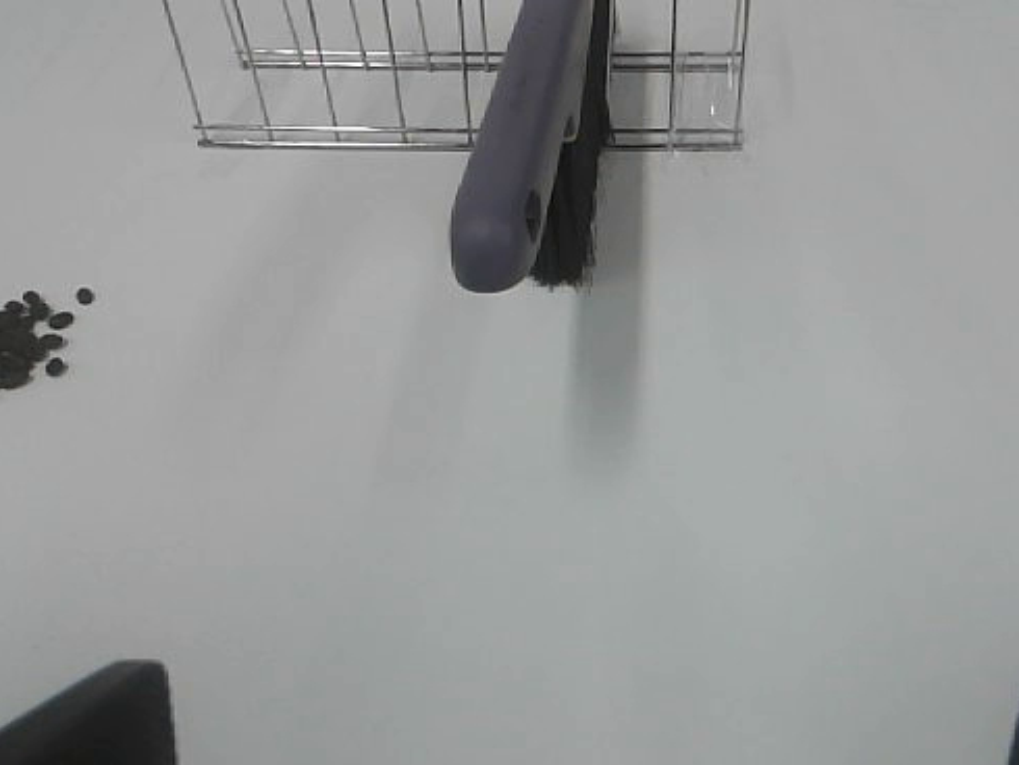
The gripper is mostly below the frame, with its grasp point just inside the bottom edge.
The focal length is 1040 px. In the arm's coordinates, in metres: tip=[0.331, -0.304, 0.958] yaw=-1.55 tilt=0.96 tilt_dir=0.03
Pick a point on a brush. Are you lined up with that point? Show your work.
Brush: pixel (531, 146)
Going straight down, the gripper lands: below the picture
Offset right in the picture ≈ -0.020 m
Offset up in the picture ≈ 0.254 m
Picture right, in the arm's axes = (cos(yaw), sin(yaw)) = (cos(-1.55), sin(-1.55)) = (0.021, -1.000)
Picture up, in the arm's axes = (-sin(yaw), cos(yaw)) = (1.000, 0.021)
Move = offset right × picture right + offset up × picture up = -0.020 × (0.021, -1.000) + 0.254 × (1.000, 0.021) = (0.254, 0.025) m
Target = tip + move = (0.331, -0.304) + (0.254, 0.025) = (0.585, -0.279) m
Distance to move = √(0.254² + 0.025²) = 0.255 m
Lined up (within 0.02 m)? 0.255 ≥ 0.02, so no
